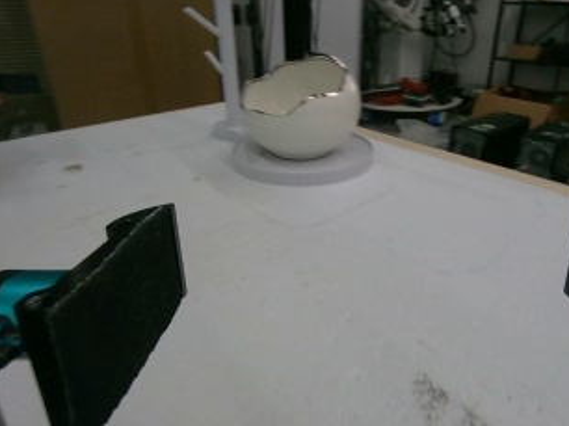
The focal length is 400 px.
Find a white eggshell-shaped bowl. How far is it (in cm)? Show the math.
Pixel: (294, 129)
Edges: (244, 123), (359, 96)
Apparent size = sqrt((359 - 244)^2 + (123 - 96)^2) = 118 px
Physical size: about 12.5 cm
Depth = focal length * physical size / apparent size = 400 * 12.5 / 118 = 42.4 cm
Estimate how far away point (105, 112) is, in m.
1.68
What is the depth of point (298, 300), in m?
0.26
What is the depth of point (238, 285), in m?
0.28
